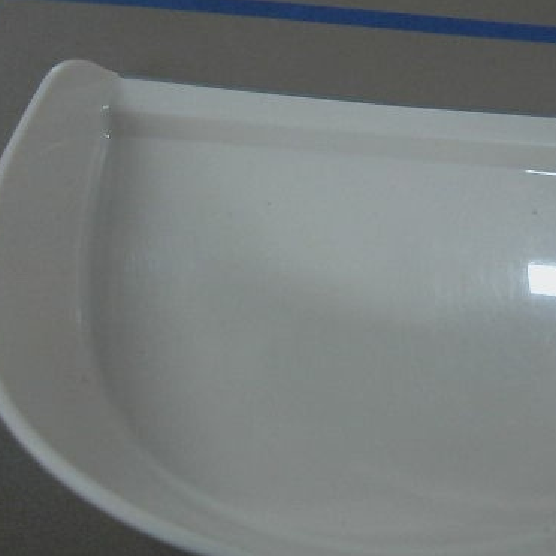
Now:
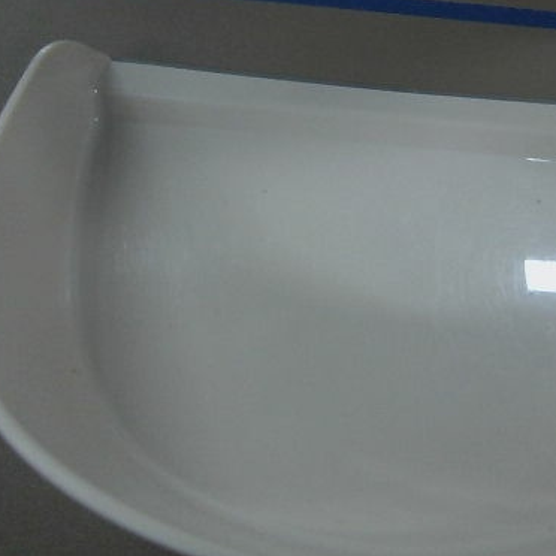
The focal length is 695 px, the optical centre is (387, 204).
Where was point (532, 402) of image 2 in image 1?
[528, 408]
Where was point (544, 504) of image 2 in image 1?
[540, 506]
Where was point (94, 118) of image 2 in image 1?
[104, 134]
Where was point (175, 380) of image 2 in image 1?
[183, 387]
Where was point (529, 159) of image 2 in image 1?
[525, 171]
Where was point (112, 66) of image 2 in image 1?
[122, 83]
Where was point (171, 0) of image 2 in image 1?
[177, 18]
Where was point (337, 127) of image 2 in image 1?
[338, 141]
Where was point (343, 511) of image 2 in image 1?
[345, 514]
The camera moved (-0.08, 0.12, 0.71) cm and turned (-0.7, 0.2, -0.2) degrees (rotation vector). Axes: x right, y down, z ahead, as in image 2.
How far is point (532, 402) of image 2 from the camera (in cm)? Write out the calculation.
Match in image 1: (528, 408)
Lens distortion: small
Without the rotation = (528, 408) rotated by (0.7, -0.2, 0.2) degrees = (524, 399)
Shift in x = 524 − 532 = -8 px, too small to triangulate
Depth by eye ≈ 20.0 cm
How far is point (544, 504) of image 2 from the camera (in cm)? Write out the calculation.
Match in image 1: (540, 506)
Lens distortion: small
Without the rotation = (540, 506) rotated by (0.7, -0.2, 0.2) degrees = (536, 496)
Shift in x = 536 − 544 = -8 px, too small to triangulate
Depth by eye ≈ 18.5 cm
